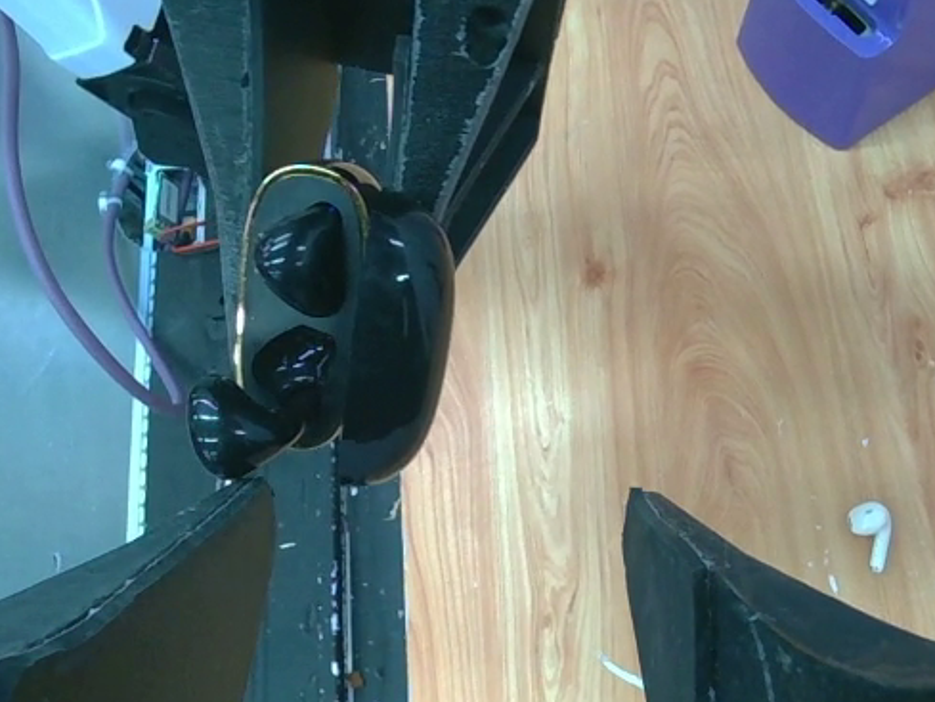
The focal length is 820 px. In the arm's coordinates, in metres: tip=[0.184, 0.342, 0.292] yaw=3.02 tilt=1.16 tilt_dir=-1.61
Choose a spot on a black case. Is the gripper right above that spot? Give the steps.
Black case: pixel (383, 331)
Going straight down, the gripper lands at: (580, 590)
Gap right in the image ≈ -0.004 m
Gap up in the image ≈ 0.024 m
Image right, in the arm's axes = (cos(yaw), sin(yaw)) = (cos(3.02), sin(3.02)) = (-0.993, 0.121)
Image up, in the arm's axes = (-sin(yaw), cos(yaw)) = (-0.121, -0.993)
Move = gap right × image right + gap up × image up = -0.004 × (-0.993, 0.121) + 0.024 × (-0.121, -0.993) = (0.001, -0.024) m
New position = tip + move = (0.184, 0.342) + (0.001, -0.024) = (0.185, 0.318) m
Distance to move = √(0.001² + (-0.024)²) = 0.024 m
Lined up (within 0.02 m)? 0.024 ≥ 0.02, so no
